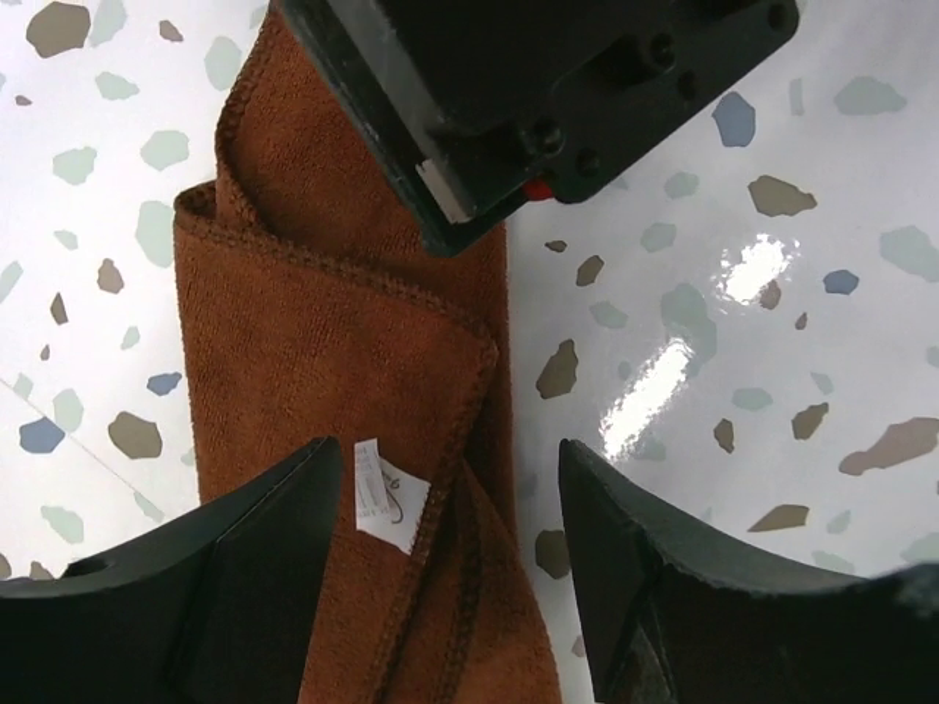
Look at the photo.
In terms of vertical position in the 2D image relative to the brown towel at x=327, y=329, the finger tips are further down.
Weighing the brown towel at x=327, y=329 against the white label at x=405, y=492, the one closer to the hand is the white label.
